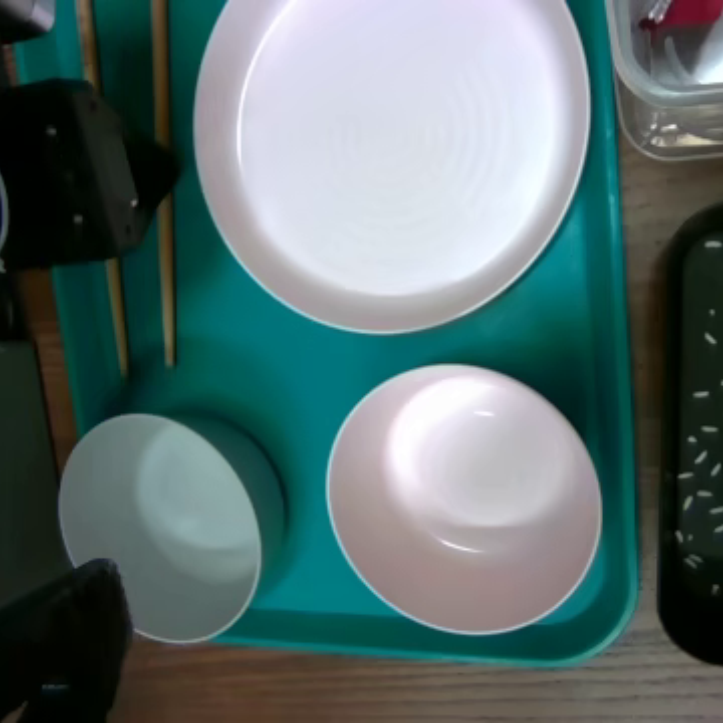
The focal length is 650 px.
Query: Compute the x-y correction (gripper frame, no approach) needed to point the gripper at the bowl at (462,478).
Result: The sideways and vertical offset from the gripper's axis to the bowl at (462,478) is 11 mm to the right and 110 mm down.
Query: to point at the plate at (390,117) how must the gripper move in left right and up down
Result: Translate 23 mm to the left and 48 mm up.
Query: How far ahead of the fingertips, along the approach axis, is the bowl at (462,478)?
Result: Estimated 187 mm.
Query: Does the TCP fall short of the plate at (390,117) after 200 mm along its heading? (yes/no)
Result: Yes.
